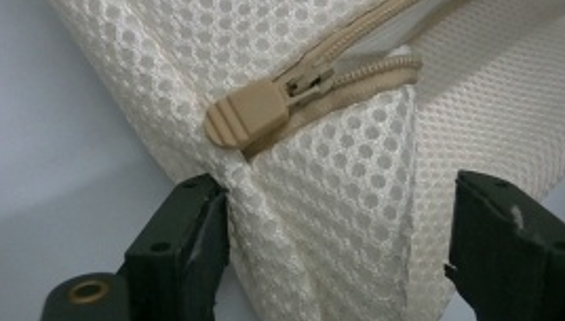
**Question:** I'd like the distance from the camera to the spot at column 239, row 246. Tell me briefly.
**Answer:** In camera coordinates, the spot at column 239, row 246 has a depth of 9.7 centimetres.

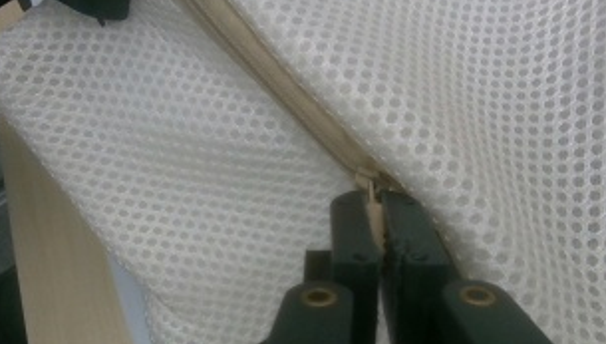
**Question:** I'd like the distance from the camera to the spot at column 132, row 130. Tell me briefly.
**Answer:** In camera coordinates, the spot at column 132, row 130 has a depth of 13.7 centimetres.

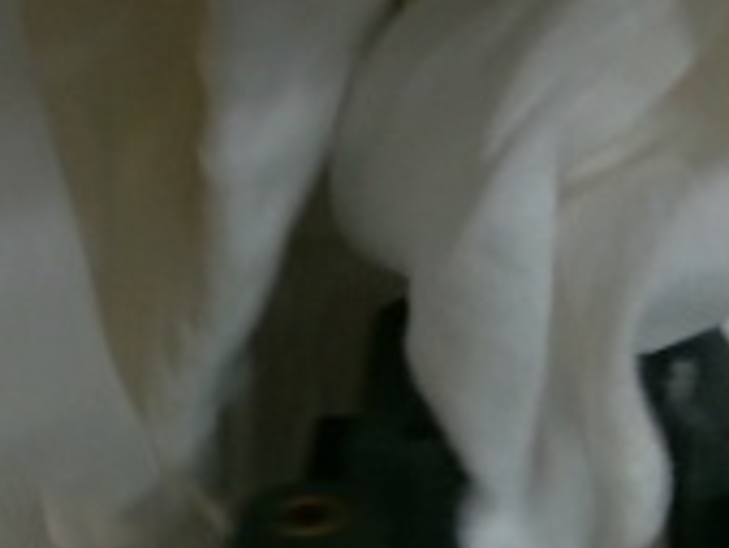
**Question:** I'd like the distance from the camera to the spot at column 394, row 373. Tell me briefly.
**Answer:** In camera coordinates, the spot at column 394, row 373 has a depth of 8.5 centimetres.

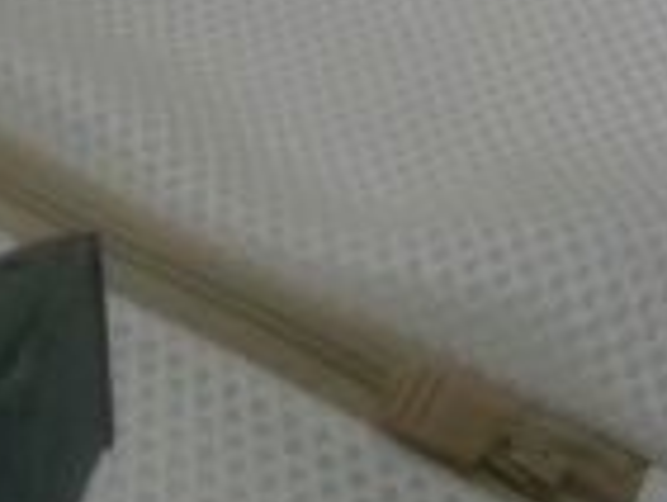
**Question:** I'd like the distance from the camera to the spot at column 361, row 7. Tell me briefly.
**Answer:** In camera coordinates, the spot at column 361, row 7 has a depth of 22.2 centimetres.

